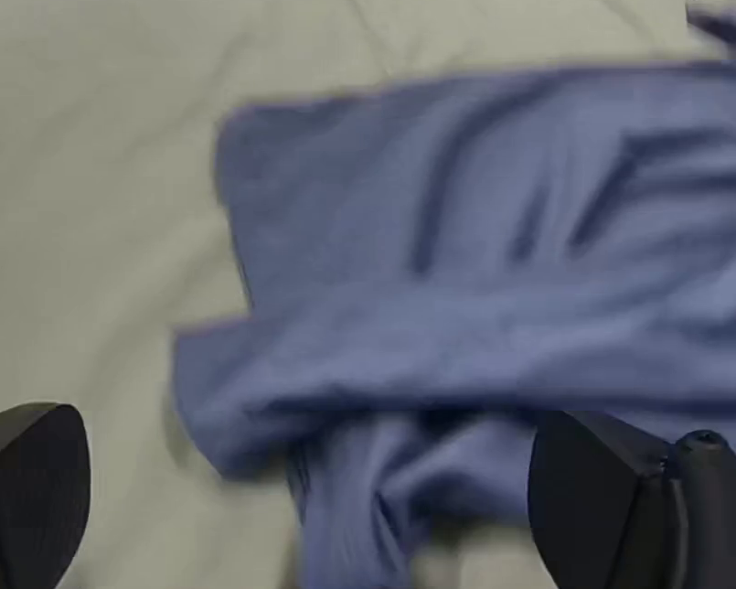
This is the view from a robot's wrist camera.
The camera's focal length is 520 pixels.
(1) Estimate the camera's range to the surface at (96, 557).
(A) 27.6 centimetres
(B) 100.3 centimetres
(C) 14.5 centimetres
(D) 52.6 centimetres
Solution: (C) 14.5 centimetres
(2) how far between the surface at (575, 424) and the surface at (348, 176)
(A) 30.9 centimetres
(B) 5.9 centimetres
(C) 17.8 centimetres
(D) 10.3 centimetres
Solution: (C) 17.8 centimetres
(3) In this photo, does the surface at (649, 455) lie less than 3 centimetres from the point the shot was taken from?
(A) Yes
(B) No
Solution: (B) No
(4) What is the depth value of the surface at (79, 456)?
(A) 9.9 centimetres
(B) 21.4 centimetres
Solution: (A) 9.9 centimetres
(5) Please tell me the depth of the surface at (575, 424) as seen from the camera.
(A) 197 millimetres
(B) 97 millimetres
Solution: (B) 97 millimetres
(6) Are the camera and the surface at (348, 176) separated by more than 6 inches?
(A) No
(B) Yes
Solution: (B) Yes
